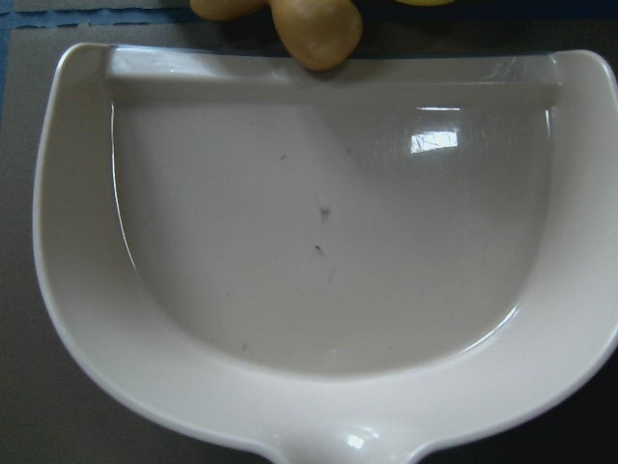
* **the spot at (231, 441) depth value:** 6.2 inches
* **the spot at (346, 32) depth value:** 8.1 inches
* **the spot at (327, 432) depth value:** 7.1 inches
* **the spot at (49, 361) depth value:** 8.2 inches
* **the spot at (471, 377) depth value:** 7.5 inches
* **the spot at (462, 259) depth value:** 8.1 inches
